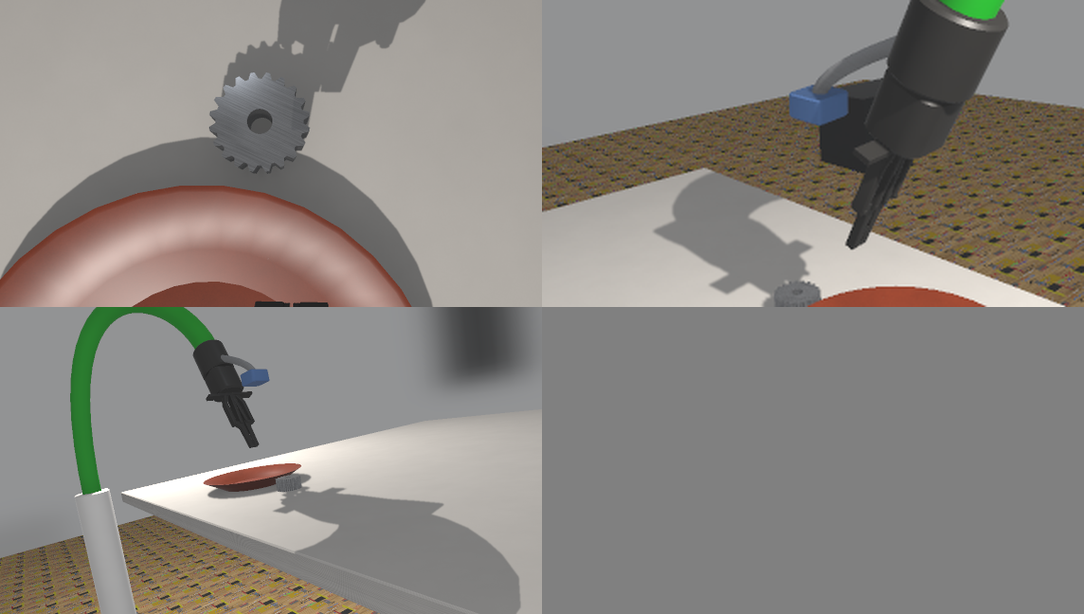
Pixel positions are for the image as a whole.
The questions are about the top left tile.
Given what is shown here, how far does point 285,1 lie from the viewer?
0.698ft

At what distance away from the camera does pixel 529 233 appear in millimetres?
197

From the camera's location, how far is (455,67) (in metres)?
0.206

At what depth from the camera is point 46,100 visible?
0.211 meters

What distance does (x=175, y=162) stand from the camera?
20.6cm

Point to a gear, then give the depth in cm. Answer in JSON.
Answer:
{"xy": [252, 108], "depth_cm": 18.4}

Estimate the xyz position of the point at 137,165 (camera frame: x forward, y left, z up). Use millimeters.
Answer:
(206, 68, -6)

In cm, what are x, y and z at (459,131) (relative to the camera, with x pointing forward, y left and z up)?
(20.3, -10.2, 1.2)

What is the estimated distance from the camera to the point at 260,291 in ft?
0.638

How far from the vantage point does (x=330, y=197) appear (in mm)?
202

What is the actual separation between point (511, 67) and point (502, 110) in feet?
0.081

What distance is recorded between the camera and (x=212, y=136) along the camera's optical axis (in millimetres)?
207
